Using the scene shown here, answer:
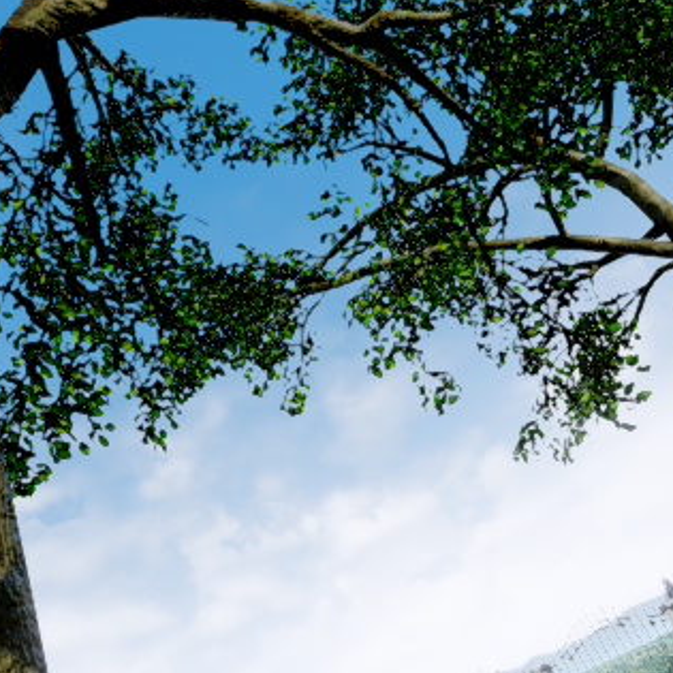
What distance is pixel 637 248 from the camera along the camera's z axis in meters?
23.6

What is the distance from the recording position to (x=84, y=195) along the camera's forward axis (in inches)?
383

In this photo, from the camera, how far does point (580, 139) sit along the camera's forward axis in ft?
46.4

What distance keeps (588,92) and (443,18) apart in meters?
8.77

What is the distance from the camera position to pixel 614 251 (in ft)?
78.3

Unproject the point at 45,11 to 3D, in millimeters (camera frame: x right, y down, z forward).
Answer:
(-2799, -3073, 7319)

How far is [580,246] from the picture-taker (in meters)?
24.1

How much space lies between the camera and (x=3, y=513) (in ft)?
12.8

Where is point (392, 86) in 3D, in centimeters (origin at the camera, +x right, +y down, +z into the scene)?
(88, -369, 1101)

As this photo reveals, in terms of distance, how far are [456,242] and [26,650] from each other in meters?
9.90

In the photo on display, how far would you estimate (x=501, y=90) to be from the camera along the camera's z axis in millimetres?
15831

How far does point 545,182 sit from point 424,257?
3818mm

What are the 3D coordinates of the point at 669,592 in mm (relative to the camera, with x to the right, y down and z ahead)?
(7667, 5905, 14670)

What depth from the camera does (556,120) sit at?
23.0 m

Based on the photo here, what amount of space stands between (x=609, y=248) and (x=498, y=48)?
1100 centimetres

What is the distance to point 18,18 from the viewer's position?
281 inches

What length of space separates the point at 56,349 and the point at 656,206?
2090 cm
